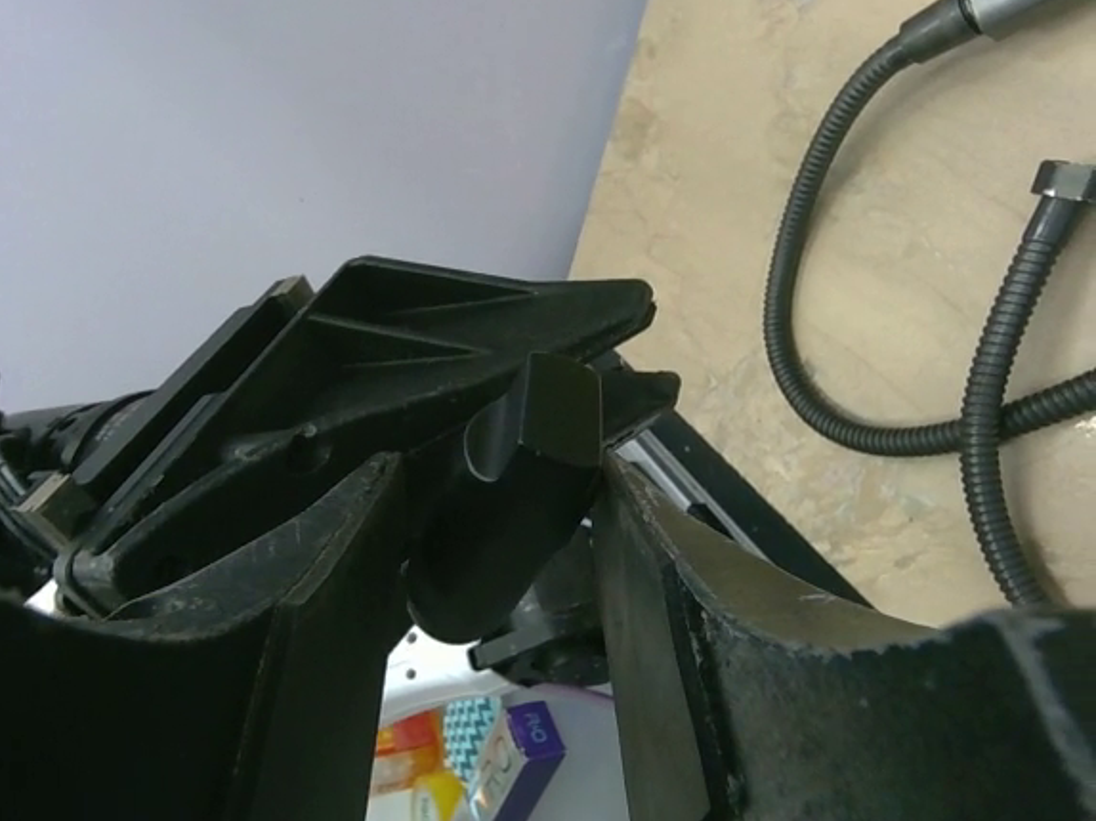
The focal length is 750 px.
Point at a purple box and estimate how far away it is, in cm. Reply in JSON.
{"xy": [520, 757], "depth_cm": 58.8}
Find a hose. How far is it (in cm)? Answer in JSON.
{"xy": [1064, 401], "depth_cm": 27.4}
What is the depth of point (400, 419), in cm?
15.3
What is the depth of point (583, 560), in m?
0.399
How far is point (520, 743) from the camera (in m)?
0.591
